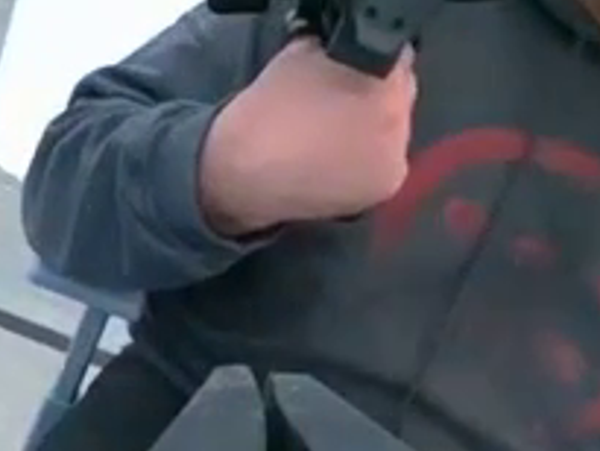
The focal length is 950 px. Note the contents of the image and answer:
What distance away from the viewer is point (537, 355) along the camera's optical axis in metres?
0.660

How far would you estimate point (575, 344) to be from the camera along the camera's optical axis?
658 millimetres

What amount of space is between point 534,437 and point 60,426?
1.280ft

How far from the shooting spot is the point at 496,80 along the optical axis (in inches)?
24.96

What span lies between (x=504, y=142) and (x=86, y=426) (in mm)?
415

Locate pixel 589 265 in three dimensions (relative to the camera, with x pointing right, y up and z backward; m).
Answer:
(0.183, -0.026, -0.647)

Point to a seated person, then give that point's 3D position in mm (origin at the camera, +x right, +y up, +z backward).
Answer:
(540,270), at (153, -30, -648)

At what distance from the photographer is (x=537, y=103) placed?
634 mm

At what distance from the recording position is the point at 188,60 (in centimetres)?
66.3

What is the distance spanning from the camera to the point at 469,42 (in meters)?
0.633

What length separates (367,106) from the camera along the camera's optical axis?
51.5cm

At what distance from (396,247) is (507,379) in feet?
0.383

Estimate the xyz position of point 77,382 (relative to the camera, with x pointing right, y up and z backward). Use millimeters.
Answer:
(-222, -156, -932)

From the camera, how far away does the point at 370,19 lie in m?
0.473

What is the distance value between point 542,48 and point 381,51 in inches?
7.40

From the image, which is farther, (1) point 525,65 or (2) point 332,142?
(1) point 525,65
